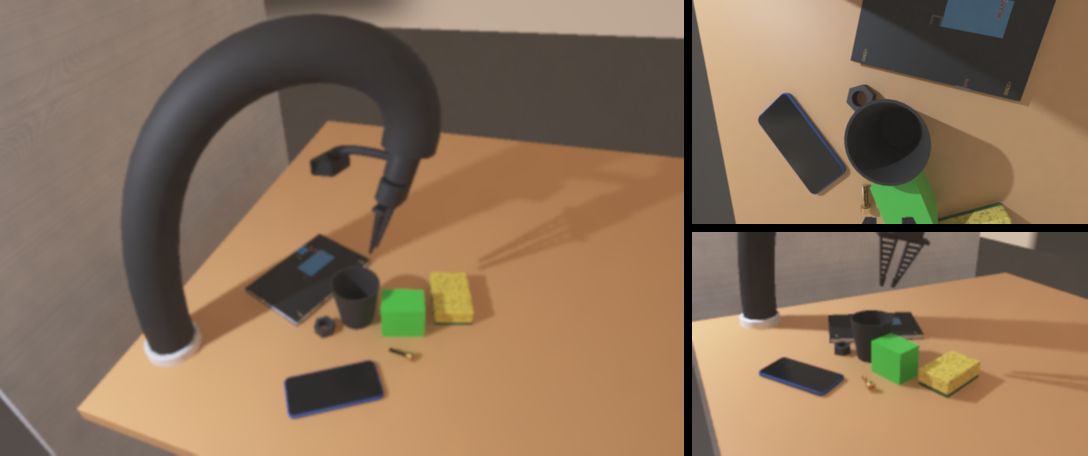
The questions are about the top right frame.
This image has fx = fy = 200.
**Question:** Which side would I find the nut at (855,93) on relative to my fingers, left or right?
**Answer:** left

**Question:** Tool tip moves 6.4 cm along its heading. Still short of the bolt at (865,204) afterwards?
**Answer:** yep

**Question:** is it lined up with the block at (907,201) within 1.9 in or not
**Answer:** nope

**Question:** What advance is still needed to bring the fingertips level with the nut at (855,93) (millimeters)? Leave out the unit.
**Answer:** 161

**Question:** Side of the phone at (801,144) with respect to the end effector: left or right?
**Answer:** left

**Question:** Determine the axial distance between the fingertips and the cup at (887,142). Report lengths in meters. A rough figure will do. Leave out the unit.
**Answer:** 0.14

